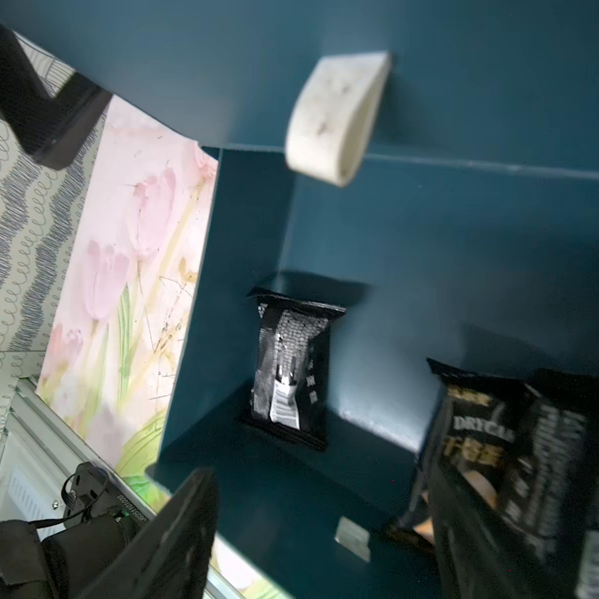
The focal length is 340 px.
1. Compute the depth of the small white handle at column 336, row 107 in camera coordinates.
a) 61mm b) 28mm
a) 61mm
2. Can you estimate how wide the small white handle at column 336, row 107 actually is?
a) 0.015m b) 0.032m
a) 0.015m
